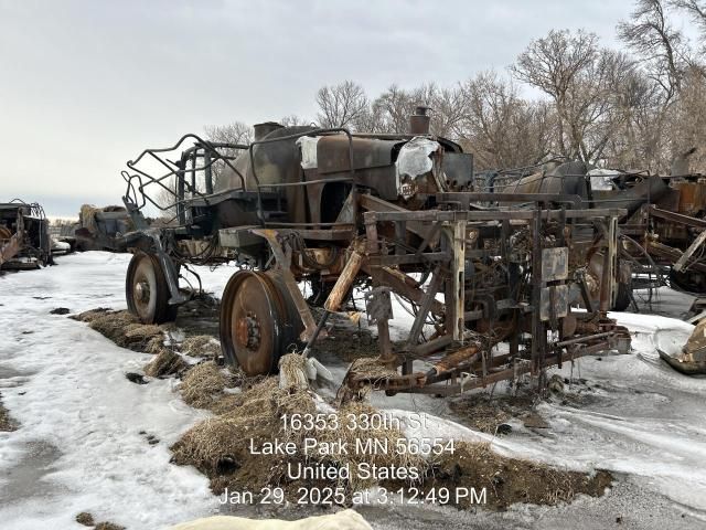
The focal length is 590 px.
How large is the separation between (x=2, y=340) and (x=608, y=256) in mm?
7174

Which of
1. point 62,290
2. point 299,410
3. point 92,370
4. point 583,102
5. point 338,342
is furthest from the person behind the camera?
point 583,102

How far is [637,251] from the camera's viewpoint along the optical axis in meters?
10.1

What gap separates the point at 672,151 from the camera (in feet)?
84.5

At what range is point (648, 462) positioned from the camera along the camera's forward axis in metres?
3.84

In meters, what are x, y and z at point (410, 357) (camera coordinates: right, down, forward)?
(0.42, 0.67, 4.34)

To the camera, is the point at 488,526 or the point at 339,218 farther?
the point at 339,218

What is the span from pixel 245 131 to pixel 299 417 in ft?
154

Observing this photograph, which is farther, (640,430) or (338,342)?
(338,342)

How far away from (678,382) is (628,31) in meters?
33.1

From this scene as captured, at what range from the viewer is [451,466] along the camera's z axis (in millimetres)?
3611

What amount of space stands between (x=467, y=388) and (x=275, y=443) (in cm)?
140

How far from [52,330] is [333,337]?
3968 mm

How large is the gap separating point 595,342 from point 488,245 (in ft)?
4.18

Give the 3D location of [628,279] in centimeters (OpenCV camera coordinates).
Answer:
(328, 18, 707)

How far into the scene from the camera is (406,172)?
562 cm

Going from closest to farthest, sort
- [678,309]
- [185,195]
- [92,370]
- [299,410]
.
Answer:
[299,410], [92,370], [185,195], [678,309]

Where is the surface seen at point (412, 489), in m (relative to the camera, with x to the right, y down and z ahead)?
(0.35, 1.32, 3.48)

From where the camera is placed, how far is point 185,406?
503 cm

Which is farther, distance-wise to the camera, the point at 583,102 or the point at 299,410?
the point at 583,102

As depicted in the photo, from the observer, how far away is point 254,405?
4.44 meters

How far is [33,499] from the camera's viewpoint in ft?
11.3

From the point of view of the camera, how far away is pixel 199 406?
16.3 feet
